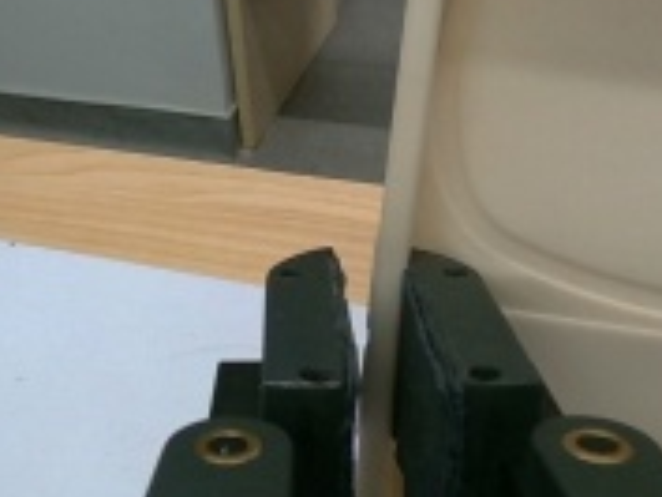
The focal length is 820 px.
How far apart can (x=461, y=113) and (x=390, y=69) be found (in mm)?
1689

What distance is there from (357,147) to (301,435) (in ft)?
4.824

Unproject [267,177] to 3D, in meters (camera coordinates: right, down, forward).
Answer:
(-0.028, -0.030, 0.350)

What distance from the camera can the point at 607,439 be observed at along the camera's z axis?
0.073 meters

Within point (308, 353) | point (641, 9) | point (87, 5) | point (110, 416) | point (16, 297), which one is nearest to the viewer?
point (308, 353)

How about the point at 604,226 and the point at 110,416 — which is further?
the point at 110,416

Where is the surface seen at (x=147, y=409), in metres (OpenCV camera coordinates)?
(-0.051, 0.045, 0.223)

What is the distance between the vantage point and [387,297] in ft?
0.341

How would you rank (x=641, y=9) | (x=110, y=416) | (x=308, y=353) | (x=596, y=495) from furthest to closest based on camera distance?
1. (x=110, y=416)
2. (x=641, y=9)
3. (x=308, y=353)
4. (x=596, y=495)

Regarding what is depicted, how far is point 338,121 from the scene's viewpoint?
5.287 ft

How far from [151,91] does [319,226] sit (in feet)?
4.139

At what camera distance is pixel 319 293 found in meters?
0.105

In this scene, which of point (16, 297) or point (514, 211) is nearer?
point (514, 211)

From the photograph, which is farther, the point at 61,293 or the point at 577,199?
the point at 61,293

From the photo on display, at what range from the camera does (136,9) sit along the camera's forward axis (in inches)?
55.22

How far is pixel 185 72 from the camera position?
145.9 cm

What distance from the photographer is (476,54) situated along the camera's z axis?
131 millimetres

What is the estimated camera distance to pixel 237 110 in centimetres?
148.9

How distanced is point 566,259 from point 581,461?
61 millimetres

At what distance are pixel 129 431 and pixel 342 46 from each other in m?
1.736

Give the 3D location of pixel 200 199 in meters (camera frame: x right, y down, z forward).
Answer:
(-0.055, -0.020, 0.337)

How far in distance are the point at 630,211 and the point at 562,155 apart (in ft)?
0.043

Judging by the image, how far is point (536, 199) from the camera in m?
0.128
